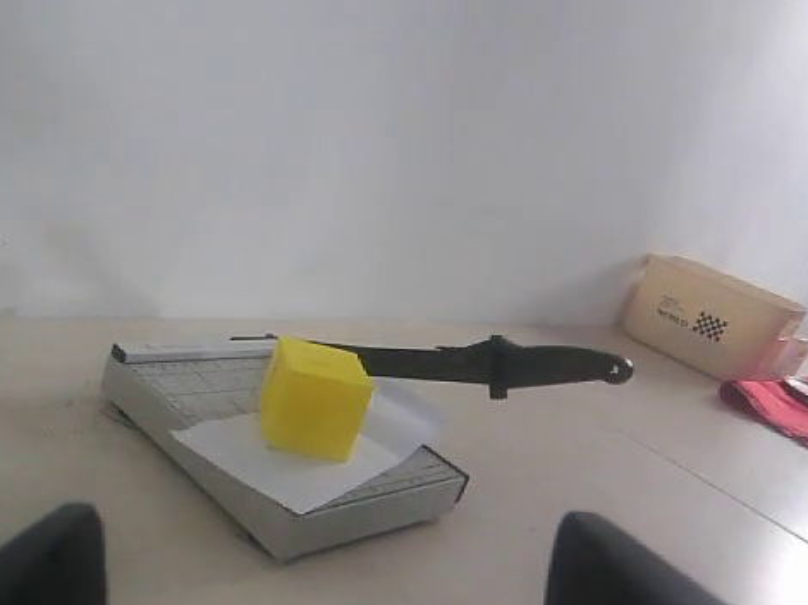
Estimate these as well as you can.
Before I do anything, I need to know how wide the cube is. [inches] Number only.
3
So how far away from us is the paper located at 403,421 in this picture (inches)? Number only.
25
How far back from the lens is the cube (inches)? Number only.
22
